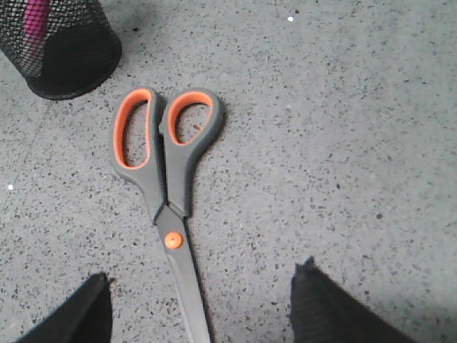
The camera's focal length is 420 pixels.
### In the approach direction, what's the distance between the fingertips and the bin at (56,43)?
21.4 cm

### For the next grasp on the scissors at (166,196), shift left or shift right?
Left

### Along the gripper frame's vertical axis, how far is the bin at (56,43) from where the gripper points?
Up 6.2 cm

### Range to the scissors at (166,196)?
25.2 cm

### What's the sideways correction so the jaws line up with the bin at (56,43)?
Left 10.1 cm

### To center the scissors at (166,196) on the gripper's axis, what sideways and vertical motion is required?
Left 2.2 cm, then down 2.3 cm

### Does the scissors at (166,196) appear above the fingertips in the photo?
Yes

